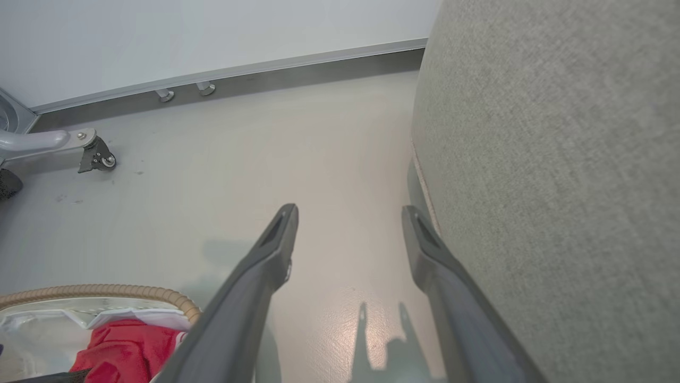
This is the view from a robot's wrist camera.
Which is closer to where the photo was taken from, the spot at pixel (432, 261) or the spot at pixel (93, 248)?

the spot at pixel (432, 261)

From the camera, how far is the spot at pixel (202, 249)?

about 0.407m

Judging from the image, how far is the spot at pixel (229, 73) from the basket at (107, 291)?

about 0.435m

